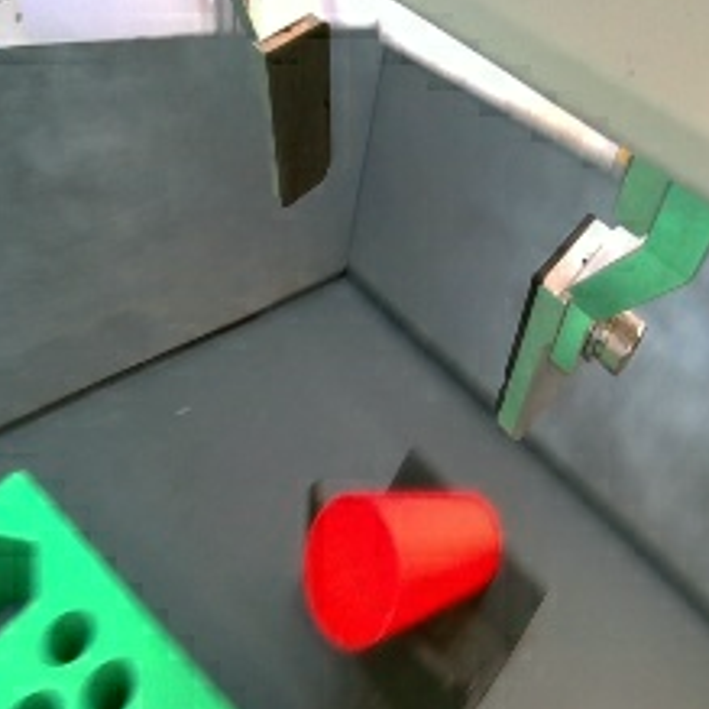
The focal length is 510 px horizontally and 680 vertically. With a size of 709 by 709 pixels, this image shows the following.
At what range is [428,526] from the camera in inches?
9.62

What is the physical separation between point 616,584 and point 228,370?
0.345m

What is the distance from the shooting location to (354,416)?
0.445 metres

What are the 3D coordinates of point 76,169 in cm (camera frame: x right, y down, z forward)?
(-22.7, -11.3, 41.9)

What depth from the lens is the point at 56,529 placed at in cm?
28.3

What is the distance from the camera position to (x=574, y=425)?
0.433m

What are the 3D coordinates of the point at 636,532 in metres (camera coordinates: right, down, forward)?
(0.227, 0.108, 0.396)

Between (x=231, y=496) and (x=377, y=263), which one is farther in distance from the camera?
(x=377, y=263)

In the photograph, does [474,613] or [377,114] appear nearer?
[474,613]

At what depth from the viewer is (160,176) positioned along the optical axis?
459mm

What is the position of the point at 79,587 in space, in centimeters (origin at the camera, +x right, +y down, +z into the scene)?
(-14.4, 9.2, 26.4)

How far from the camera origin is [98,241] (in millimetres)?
425

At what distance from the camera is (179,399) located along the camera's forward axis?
1.399 ft

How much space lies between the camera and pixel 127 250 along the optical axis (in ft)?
1.436

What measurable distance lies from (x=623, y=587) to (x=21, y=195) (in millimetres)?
512

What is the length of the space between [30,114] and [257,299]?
21.2 centimetres

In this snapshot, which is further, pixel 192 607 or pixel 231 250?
pixel 231 250

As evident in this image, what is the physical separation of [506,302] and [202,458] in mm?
296

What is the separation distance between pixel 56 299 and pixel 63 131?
10.4 cm

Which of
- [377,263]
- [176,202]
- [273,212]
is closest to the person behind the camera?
[176,202]

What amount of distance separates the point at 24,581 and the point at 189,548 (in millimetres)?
94

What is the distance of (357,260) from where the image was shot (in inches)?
22.60

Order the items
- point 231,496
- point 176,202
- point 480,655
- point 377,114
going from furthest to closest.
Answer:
point 377,114
point 176,202
point 231,496
point 480,655
